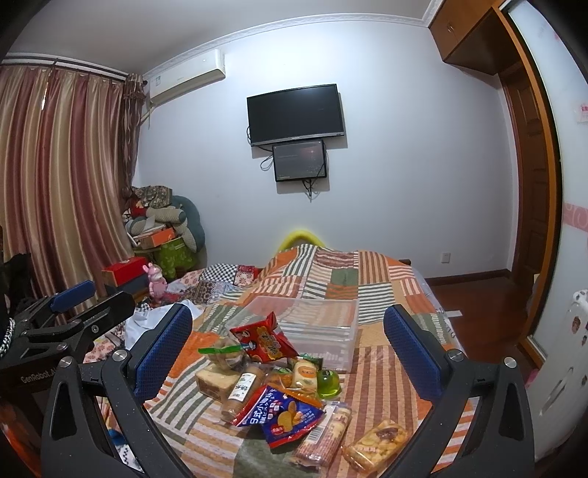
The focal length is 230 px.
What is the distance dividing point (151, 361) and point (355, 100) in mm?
1906

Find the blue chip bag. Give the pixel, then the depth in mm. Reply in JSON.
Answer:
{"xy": [283, 414], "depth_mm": 220}

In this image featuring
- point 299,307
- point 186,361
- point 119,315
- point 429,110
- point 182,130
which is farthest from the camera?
point 182,130

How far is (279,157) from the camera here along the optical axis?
1636 mm

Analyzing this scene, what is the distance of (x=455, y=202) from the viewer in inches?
58.68

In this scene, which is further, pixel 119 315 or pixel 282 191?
pixel 282 191

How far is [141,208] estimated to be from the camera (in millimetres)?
1824

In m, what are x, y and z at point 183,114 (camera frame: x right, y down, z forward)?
(-0.992, -1.241, 1.758)

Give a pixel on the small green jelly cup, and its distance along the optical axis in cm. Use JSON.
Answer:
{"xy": [329, 382], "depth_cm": 30.6}

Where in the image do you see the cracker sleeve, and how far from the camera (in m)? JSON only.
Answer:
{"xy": [323, 436], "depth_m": 0.203}

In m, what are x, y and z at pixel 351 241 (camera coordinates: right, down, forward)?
(0.507, -0.023, 1.775)

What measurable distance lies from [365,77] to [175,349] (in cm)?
200.9

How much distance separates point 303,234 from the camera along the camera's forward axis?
1.818 m

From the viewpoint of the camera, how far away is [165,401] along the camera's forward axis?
0.286m

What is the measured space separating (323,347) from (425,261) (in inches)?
65.46

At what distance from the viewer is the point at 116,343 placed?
70.3 centimetres

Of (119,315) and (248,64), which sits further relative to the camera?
(248,64)

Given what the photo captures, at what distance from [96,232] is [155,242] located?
0.591 m

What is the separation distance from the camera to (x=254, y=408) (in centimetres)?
24.4

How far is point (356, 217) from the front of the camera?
5.627 ft
